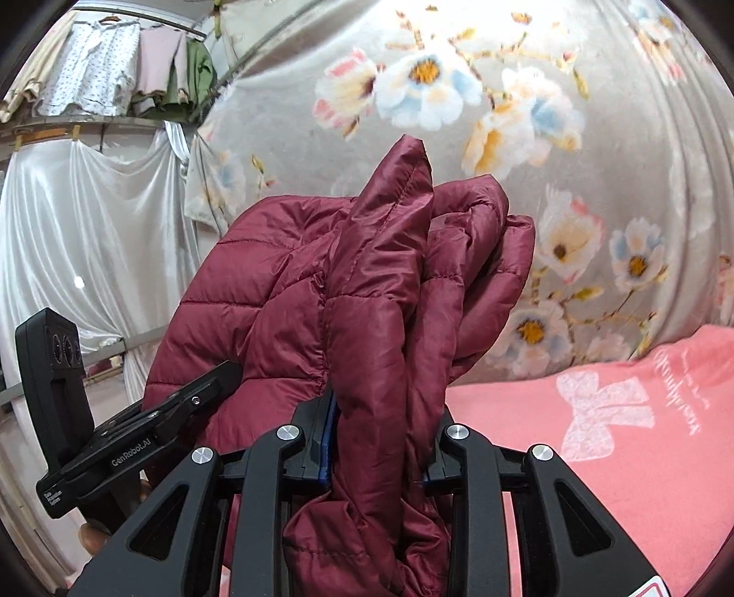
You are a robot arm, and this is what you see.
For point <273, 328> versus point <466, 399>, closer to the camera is point <273, 328>.
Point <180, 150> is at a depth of 27.9 inches.
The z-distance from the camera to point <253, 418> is 5.3 inches.
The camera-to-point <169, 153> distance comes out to 27.8 inches.
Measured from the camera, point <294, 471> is 2.7 inches away.
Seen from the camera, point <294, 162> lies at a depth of 23.6 inches.
